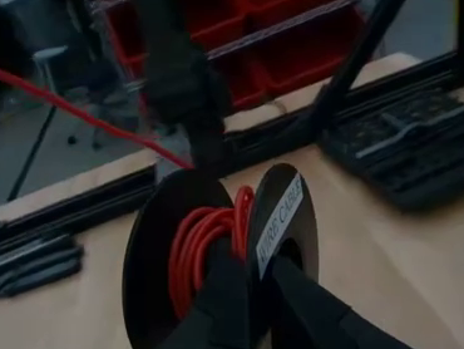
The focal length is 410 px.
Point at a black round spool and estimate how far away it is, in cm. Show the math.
Position in the image: (187, 191)
Edge pixels: (128, 333), (202, 174)
Span in the image = sqrt((202 - 128)^2 + (333 - 174)^2) = 175 px
Real span ≈ 5.6 cm
Depth = focal length * real span / span in the image = 410 * 5.6 / 175 = 13.1 cm
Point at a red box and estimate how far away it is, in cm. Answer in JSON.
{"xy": [301, 54], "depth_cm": 197.2}
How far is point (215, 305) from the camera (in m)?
0.07
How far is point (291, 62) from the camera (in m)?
1.97
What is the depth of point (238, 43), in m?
1.88
